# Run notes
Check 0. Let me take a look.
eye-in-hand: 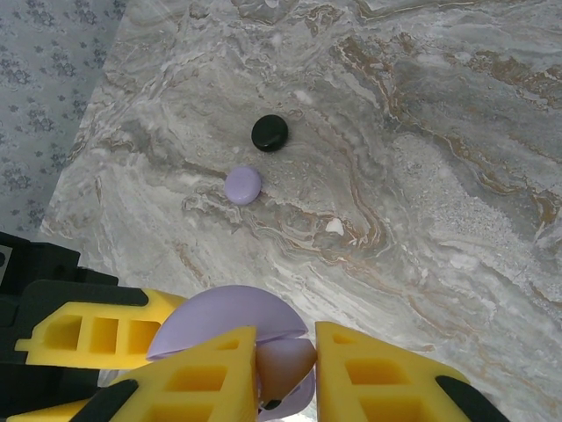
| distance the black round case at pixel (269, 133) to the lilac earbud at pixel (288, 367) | 37.5 cm |
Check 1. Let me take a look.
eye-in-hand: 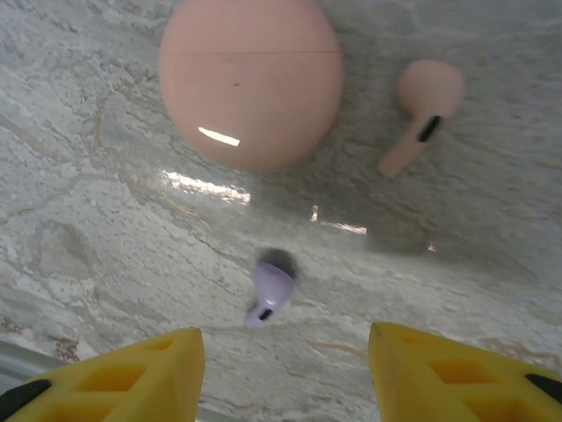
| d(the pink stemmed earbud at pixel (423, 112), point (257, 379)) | 13.1 cm |
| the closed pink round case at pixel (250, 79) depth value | 8.5 cm |
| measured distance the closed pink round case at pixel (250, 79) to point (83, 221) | 9.8 cm |
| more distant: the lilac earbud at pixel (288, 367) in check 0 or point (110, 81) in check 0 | point (110, 81) in check 0 |
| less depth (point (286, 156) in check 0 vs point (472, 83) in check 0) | point (472, 83) in check 0 |
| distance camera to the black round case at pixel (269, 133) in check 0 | 43.2 cm |
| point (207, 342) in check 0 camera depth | 8.0 cm |
